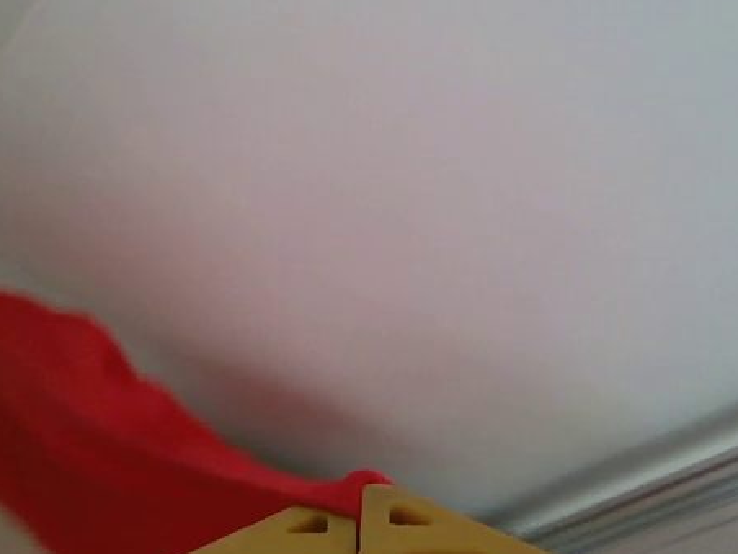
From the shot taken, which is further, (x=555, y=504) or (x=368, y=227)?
(x=555, y=504)

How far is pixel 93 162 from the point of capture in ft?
1.43

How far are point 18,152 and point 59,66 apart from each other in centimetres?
7.7

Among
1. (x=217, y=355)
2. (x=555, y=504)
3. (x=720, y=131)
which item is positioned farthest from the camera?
(x=555, y=504)

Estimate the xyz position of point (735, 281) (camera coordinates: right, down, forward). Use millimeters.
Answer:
(374, 5, 656)

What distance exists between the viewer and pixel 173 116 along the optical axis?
1.372 ft

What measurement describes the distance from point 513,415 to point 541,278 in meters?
0.27

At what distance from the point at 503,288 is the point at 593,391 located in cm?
26.8

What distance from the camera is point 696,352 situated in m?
0.75

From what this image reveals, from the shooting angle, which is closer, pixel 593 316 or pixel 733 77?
pixel 733 77

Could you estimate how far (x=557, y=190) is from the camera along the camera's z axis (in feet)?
1.71

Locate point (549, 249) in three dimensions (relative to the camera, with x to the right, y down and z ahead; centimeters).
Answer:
(16.1, -2.5, 57.4)

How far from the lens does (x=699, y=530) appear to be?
850 mm

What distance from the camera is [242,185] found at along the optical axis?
1.537ft

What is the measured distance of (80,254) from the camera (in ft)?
1.63

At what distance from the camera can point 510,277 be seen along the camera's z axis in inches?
23.39

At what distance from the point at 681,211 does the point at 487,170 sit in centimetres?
19.7

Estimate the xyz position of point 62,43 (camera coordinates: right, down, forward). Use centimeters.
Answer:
(-18.2, -13.9, 37.2)

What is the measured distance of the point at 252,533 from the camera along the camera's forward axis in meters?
0.08

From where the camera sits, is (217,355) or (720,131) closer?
(720,131)

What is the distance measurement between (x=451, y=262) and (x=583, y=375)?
0.943ft

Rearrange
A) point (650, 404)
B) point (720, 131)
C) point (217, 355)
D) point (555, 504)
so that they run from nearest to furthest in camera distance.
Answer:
point (720, 131), point (217, 355), point (650, 404), point (555, 504)

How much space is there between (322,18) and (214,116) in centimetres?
9.7
